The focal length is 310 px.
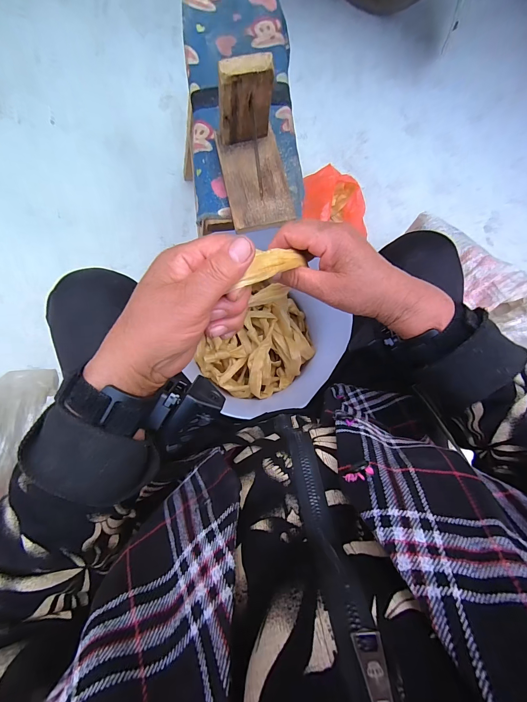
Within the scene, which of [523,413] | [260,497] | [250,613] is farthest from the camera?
[523,413]

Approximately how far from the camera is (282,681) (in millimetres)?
133

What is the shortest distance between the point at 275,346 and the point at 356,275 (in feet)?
1.411

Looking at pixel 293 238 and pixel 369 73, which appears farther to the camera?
pixel 369 73

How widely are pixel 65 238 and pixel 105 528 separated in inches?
31.98

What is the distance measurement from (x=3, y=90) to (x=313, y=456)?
3.942 ft

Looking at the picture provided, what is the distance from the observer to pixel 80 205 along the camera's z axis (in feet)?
2.659

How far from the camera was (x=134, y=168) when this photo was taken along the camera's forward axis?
32.39 inches

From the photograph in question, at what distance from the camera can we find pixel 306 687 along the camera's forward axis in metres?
0.131

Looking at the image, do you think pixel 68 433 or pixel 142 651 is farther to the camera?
pixel 68 433

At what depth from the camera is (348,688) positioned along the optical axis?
0.421ft

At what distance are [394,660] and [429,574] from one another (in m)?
0.037

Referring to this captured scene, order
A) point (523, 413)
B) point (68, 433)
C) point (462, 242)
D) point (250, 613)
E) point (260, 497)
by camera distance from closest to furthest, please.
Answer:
1. point (250, 613)
2. point (68, 433)
3. point (260, 497)
4. point (523, 413)
5. point (462, 242)

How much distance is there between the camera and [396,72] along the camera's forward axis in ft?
2.973

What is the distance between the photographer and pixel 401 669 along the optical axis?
0.130m

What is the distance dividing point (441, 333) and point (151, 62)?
41.48 inches

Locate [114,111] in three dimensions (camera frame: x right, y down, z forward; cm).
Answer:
(-39.3, -63.4, 82.5)

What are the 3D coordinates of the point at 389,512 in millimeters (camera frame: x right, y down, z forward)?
(70, 90, 174)

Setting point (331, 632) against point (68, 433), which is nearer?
point (331, 632)

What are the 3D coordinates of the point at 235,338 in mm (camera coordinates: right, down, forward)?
(-59, -27, 668)

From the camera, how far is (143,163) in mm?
823

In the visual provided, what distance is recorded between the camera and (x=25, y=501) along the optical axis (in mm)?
193

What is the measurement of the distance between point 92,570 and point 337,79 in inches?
47.24
